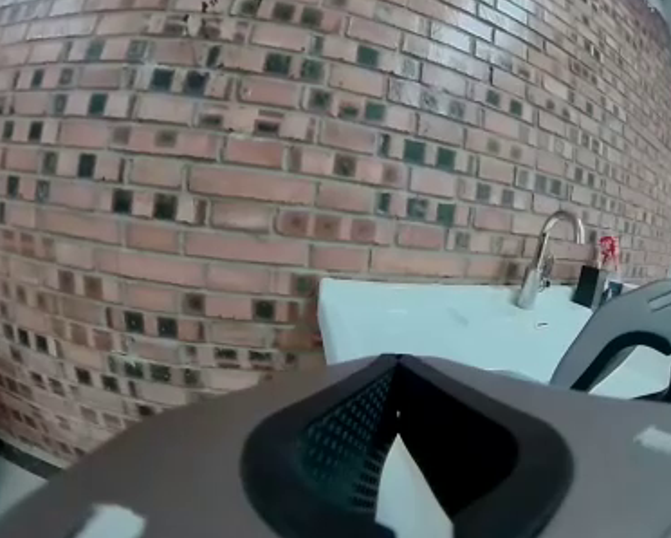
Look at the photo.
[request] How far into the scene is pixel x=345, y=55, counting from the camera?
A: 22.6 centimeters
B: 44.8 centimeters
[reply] B
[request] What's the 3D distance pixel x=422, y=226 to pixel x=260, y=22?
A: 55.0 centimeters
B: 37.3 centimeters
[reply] A
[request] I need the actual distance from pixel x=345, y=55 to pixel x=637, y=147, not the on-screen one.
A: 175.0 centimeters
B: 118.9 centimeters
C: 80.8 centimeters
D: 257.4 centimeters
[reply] B
